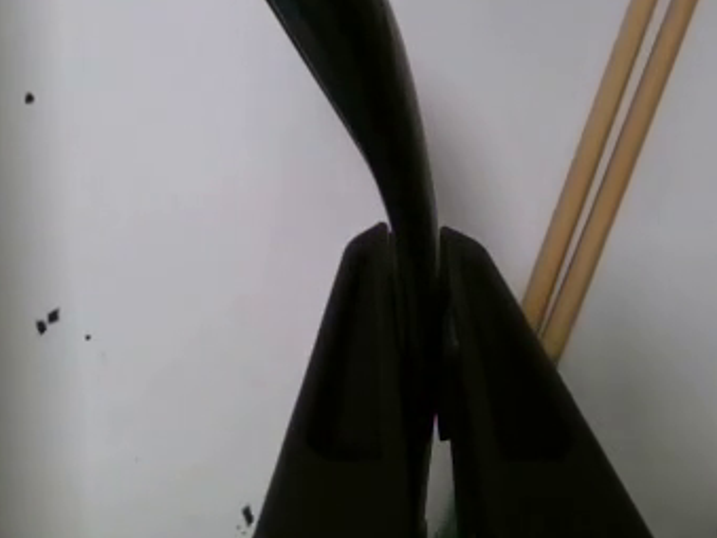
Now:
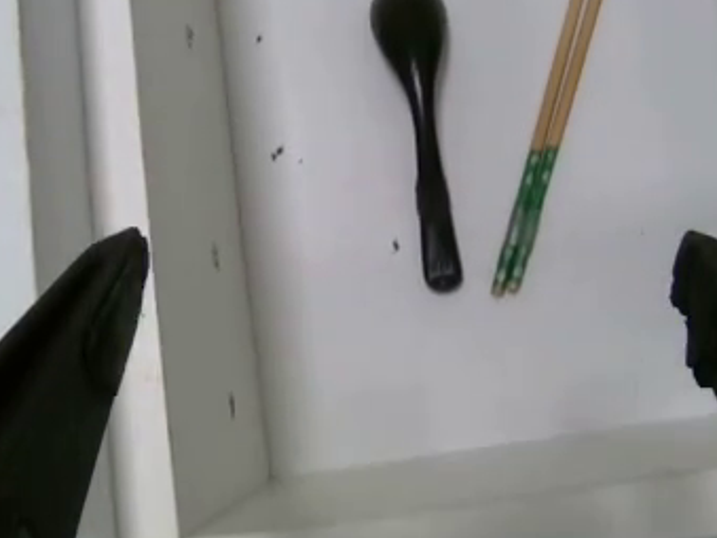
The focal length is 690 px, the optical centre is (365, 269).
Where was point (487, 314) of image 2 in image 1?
out of view
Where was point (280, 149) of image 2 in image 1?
[54, 314]
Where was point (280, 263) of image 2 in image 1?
[46, 532]
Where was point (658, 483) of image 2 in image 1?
out of view
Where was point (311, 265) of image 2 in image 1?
out of view
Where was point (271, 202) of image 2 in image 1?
[36, 415]
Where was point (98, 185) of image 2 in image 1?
out of view
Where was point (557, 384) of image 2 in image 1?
out of view
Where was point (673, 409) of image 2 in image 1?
out of view
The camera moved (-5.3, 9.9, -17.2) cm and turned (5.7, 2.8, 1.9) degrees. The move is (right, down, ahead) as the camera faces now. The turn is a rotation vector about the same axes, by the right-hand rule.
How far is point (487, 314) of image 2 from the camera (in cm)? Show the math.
In image 1: out of view, so can't triangulate
Depth ≈ 34.2 cm
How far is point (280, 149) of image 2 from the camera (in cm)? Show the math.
In image 1: (54, 314)
Lens distortion: small
Without the rotation = (54, 314) rotated by (-5.7, -2.8, -1.9) degrees = (11, 397)
Disparity in x = 11 − 280 = -269 px
Pixels from centre = 11 − 365 = -354 px
Depth = (focal length × move right − pixels from centre × move ahead) / disparity = (690 × (-5.3) − (-354) × (-17.2)) / (-269) = (-3657 − 6088.8) / (-269) = -9745.8 / (-269) = 36.2 cm
